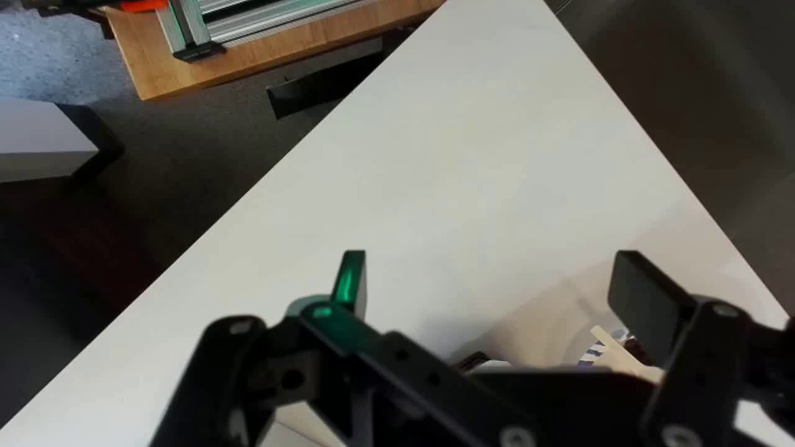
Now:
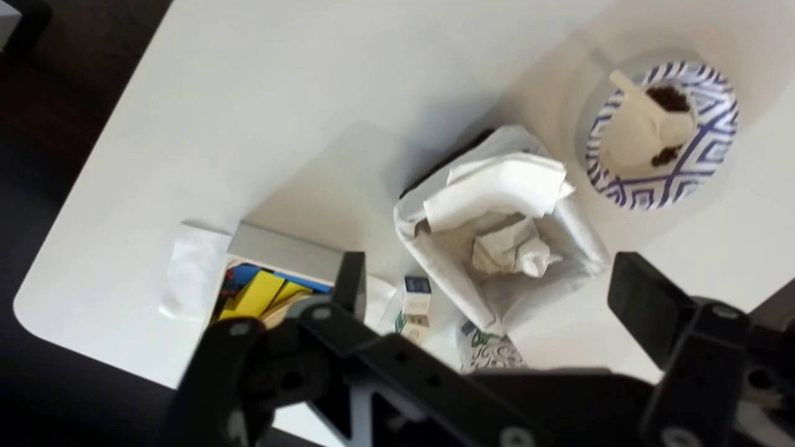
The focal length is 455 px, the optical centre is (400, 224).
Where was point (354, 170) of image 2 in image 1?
hidden
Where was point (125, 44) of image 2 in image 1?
[178, 184]
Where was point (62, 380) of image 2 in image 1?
out of view
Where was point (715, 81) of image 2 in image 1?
hidden
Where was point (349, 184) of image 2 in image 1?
hidden
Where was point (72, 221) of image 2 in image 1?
[80, 372]
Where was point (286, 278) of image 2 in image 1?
out of view
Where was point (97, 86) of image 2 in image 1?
[141, 214]
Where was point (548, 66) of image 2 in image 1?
[538, 306]
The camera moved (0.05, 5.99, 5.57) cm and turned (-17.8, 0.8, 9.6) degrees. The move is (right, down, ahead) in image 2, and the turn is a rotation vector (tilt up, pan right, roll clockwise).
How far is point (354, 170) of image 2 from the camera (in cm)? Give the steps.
Match in image 1: hidden, so can't triangulate
Depth ≈ 45.9 cm
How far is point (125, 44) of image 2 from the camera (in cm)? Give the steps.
Match in image 1: (178, 184)
Lens distortion: small
With the camera's turn undone = (178, 184) rotated by (17.8, -0.8, -9.6) degrees = (139, 75)
Parallax in y = 75 − 44 = 31 px
Pixels from centre = 75 − 224 = -149 px
Depth = (focal length × move down − pixels from centre × move ahead) ÷ parallax = (455 × 5.99 − (-149) × 5.57) ÷ 31 = (2725.45 − (-829.93)) ÷ 31 = 3555.38 ÷ 31 = 114.7 cm
